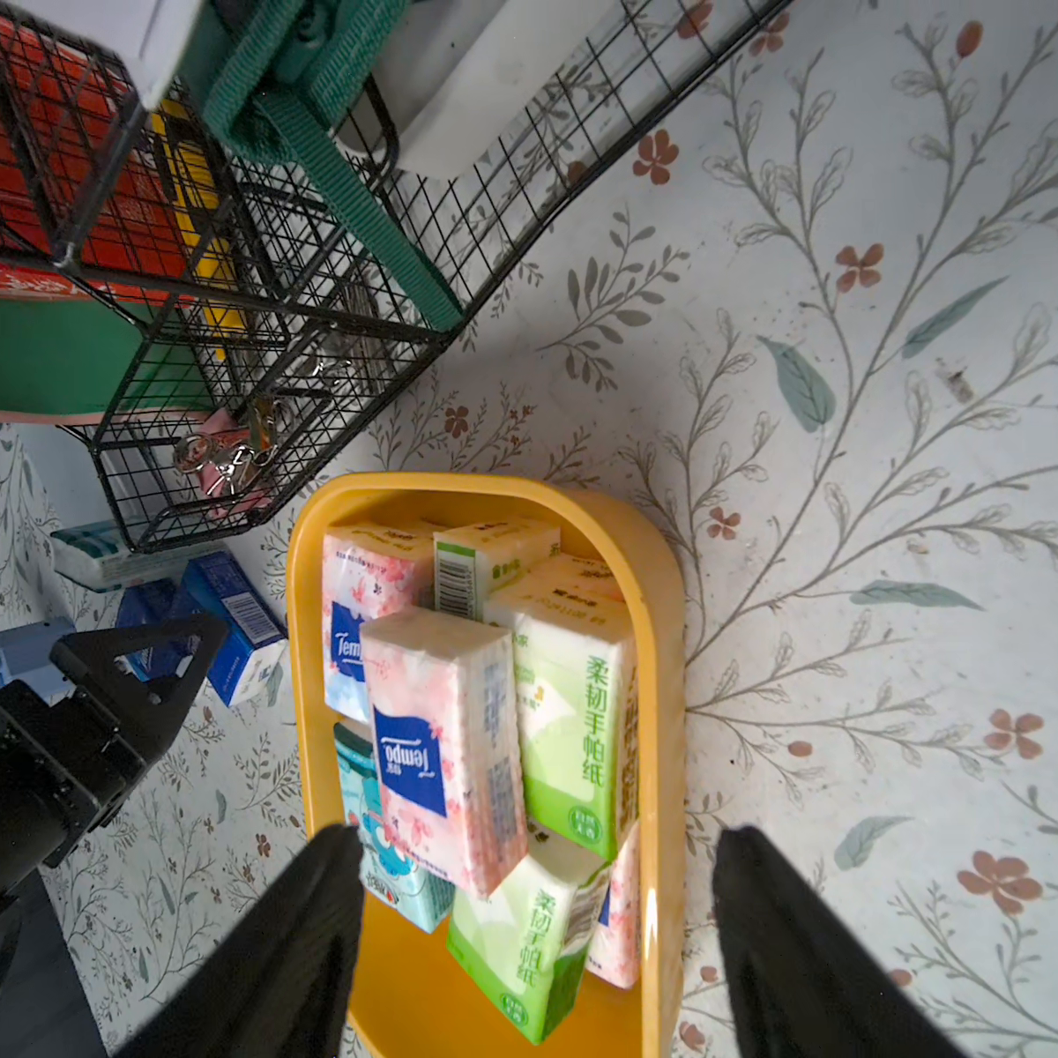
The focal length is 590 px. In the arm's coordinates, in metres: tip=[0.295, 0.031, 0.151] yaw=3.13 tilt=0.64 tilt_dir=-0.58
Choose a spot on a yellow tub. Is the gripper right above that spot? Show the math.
Yellow tub: pixel (420, 1011)
Spot straight below the gripper: (760, 616)
Error right in the picture: about -0.130 m
Error up in the picture: about -0.186 m
Picture right, in the arm's axes = (cos(yaw), sin(yaw)) = (cos(3.13), sin(3.13)) = (-1.000, 0.012)
Picture up, in the arm's axes = (-sin(yaw), cos(yaw)) = (-0.012, -1.000)
Move = error right * picture right + error up * picture up = -0.130 * (-1.000, 0.012) + (-0.186) * (-0.012, -1.000) = (0.132, 0.184) m
Goal = tip + move = (0.295, 0.031) + (0.132, 0.184) = (0.427, 0.215) m
Length of the move = sqrt(0.132^2 + 0.184^2) = 0.226 m
Lined up (within 0.02 m)? 0.226 >= 0.02, so no
